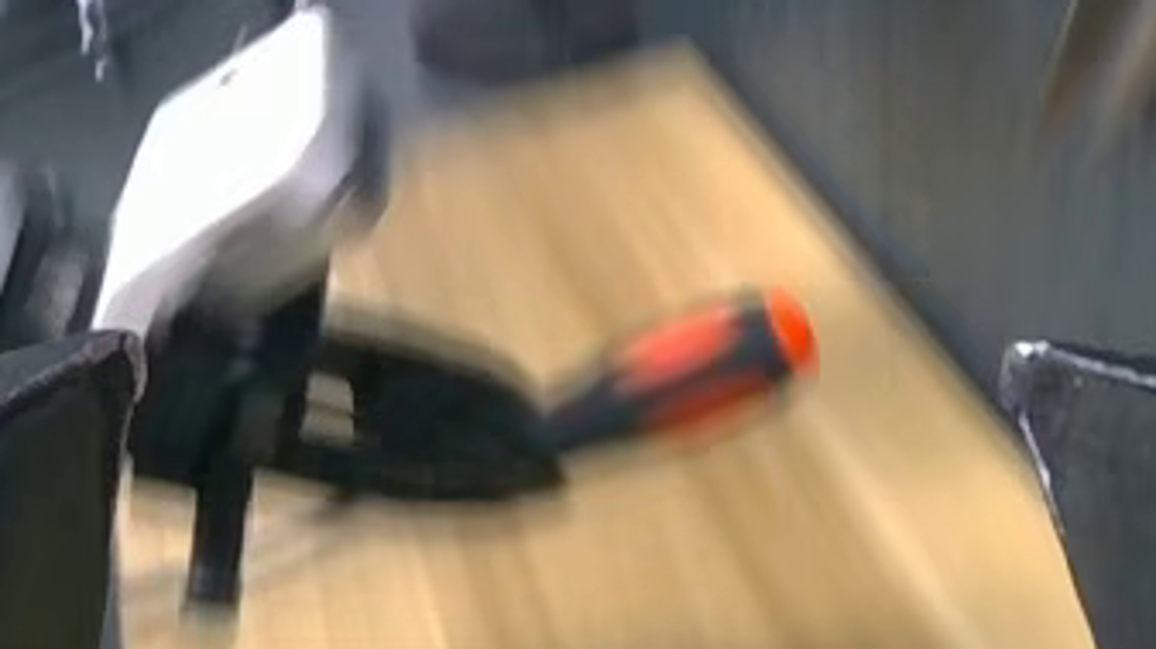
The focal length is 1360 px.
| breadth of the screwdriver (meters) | 0.025 |
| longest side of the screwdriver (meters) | 0.064 |
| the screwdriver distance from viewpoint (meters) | 0.302 |
